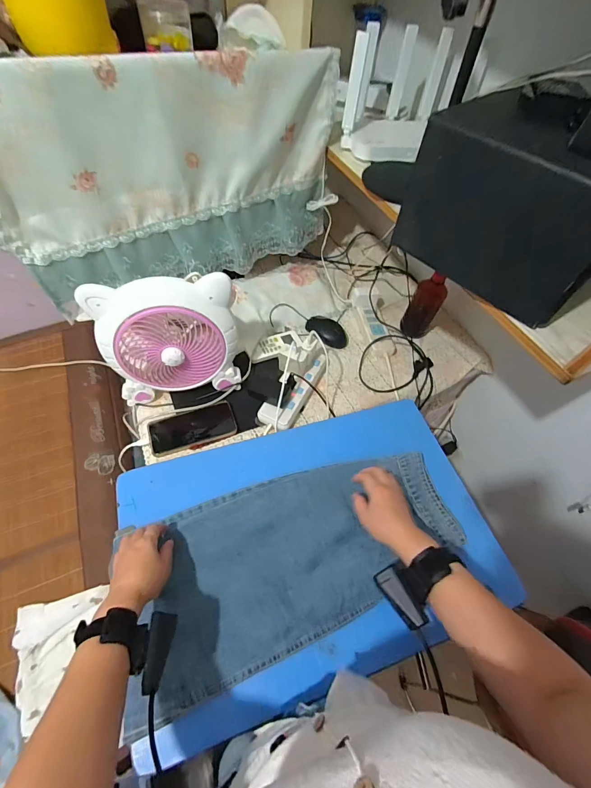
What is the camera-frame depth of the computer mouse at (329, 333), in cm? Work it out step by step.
Edges: (310, 317), (347, 345)
Physical span across the line of sight ~ 11.2 cm
Span in pixels = sqrt((347 - 310)**2 + (345 - 317)**2) = 46 px
Focal length ~ 350 px
Depth = focal length * physical span / span in pixels = 350 * 11.2 / 46 = 85.2 cm
